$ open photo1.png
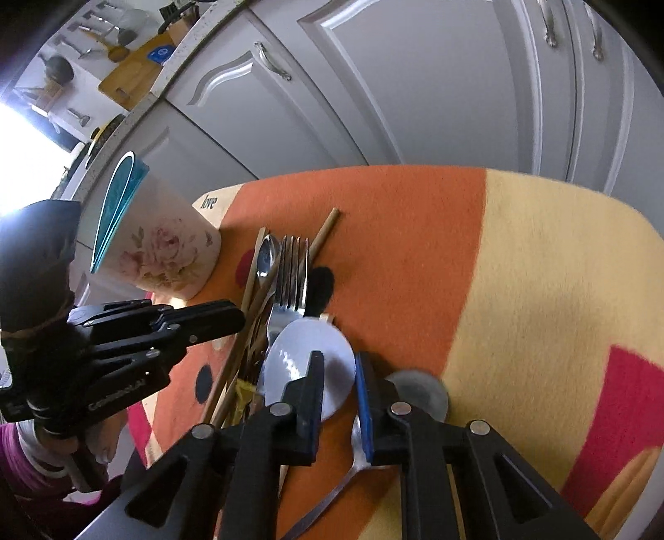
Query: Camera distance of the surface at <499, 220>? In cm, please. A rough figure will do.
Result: 12 cm.
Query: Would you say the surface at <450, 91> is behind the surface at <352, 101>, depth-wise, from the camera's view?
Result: No.
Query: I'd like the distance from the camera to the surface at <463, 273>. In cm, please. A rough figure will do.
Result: 13 cm.
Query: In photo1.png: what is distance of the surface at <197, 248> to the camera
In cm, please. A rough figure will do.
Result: 22 cm.
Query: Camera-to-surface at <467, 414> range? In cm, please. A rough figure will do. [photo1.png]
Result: 10 cm.
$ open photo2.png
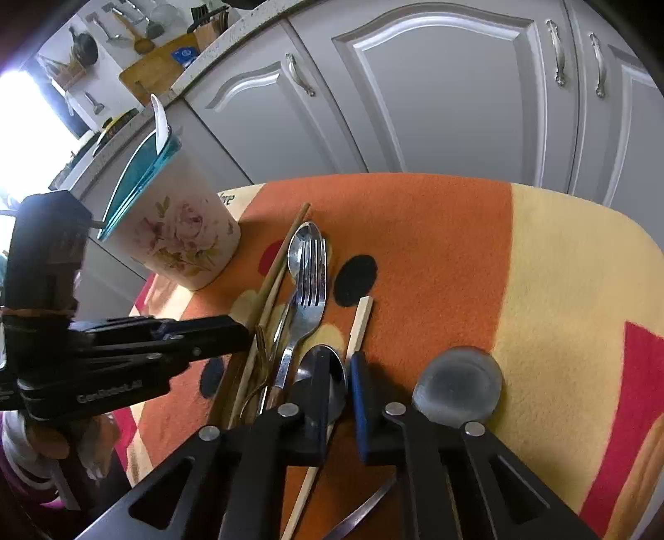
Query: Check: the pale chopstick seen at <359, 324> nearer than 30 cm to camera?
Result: Yes.
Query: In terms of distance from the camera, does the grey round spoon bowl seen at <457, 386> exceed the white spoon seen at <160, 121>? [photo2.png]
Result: No.
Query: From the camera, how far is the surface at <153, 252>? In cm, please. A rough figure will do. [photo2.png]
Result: 17 cm.
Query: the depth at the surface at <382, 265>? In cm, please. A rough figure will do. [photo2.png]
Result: 15 cm.
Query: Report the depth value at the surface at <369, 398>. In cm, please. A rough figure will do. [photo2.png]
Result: 8 cm.
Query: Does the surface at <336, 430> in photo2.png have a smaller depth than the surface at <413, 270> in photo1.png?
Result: Yes.
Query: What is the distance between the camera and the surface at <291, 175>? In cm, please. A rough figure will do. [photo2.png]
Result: 67 cm.
